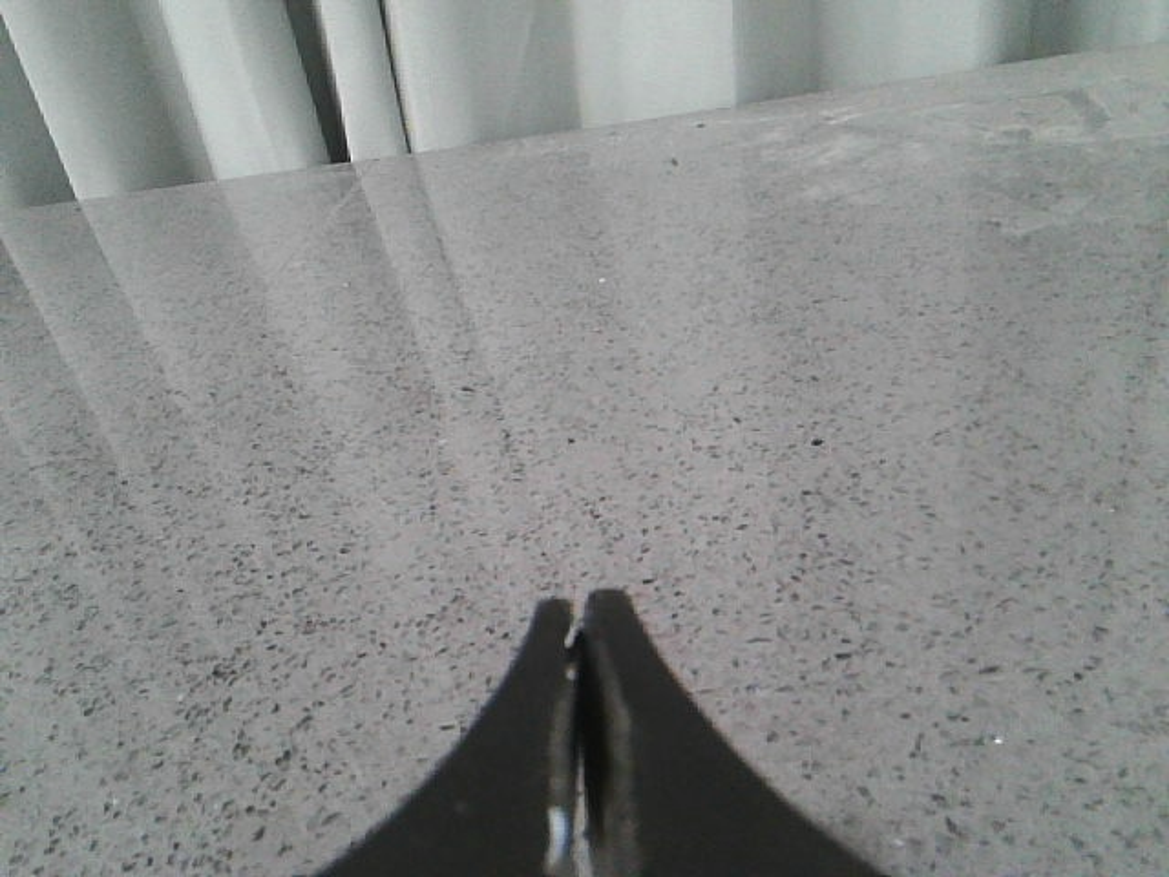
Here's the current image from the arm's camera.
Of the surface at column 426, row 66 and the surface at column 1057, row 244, the surface at column 1057, row 244 is lower.
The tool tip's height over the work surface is 6.3cm.
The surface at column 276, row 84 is 5.9cm above the work surface.
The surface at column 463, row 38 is 6.8cm above the work surface.
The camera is 14.9cm above the work surface.
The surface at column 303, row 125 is 2.9cm above the work surface.
